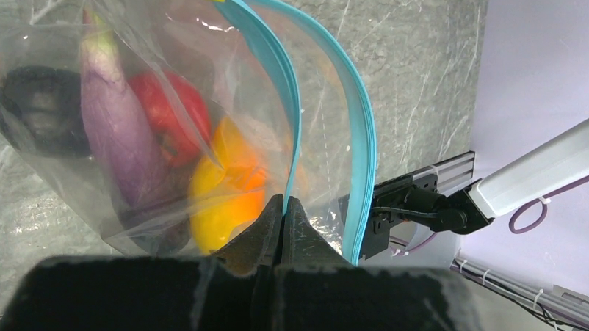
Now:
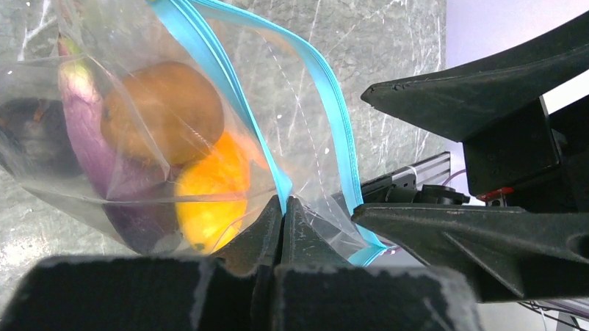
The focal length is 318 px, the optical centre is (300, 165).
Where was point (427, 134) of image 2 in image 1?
[453, 132]
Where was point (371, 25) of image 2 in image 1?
[407, 13]
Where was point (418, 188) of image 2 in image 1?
[439, 189]
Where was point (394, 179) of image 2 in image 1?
[414, 179]
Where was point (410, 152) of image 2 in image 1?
[434, 151]
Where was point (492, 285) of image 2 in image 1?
moved
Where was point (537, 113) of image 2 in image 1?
moved
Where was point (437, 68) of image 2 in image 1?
[471, 63]
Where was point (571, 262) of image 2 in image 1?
moved
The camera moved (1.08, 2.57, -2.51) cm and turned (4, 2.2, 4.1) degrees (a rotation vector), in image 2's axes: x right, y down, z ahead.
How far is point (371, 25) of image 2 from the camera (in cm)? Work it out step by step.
In image 1: (407, 13)
Lens distortion: small
Without the rotation = (407, 13) rotated by (-4, -2.2, -4.1) degrees = (381, 34)
Parallax in x = 381 - 371 = 10 px
Pixels from centre = 381 - 300 = 81 px
Depth = (focal length * move right - pixels from centre * move ahead) / parallax = (318 * 1.08 - 81 * (-2.51)) / 10 = (343.44 - (-203.31)) / 10 = 546.75 / 10 = 54.7 cm
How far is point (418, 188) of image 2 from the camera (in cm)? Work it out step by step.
In image 1: (439, 189)
Lens distortion: small
Without the rotation = (439, 189) rotated by (-4, -2.2, -4.1) degrees = (428, 201)
Parallax in y = 201 - 188 = 13 px
Pixels from centre = 201 - 165 = 36 px
Depth = (focal length * move down - pixels from centre * move ahead) / parallax = (318 * 2.57 - 36 * (-2.51)) / 13 = (817.26 - (-90.36)) / 13 = 907.62 / 13 = 69.8 cm
